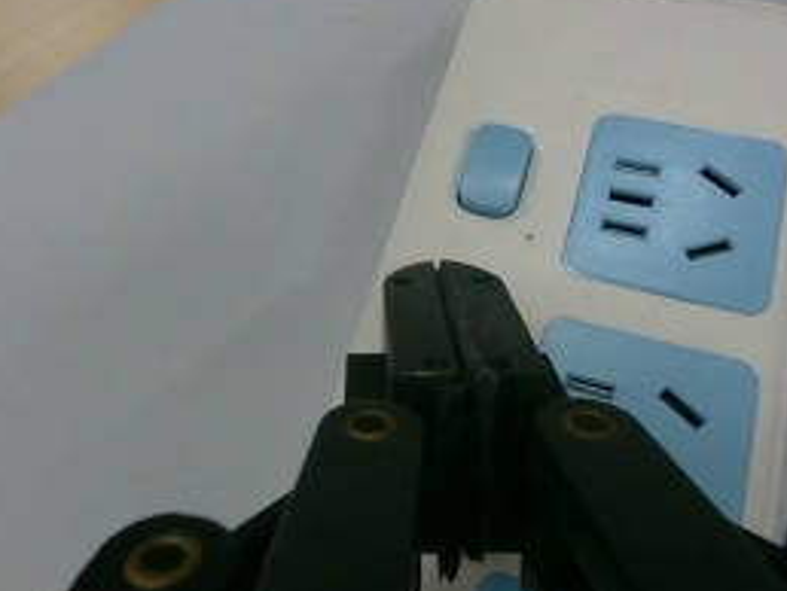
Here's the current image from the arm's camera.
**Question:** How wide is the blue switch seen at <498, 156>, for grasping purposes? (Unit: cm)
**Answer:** 1.2 centimetres.

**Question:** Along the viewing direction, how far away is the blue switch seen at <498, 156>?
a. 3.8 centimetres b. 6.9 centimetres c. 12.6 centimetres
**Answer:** c.

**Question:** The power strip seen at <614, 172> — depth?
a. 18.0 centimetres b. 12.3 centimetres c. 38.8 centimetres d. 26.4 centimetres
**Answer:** b.

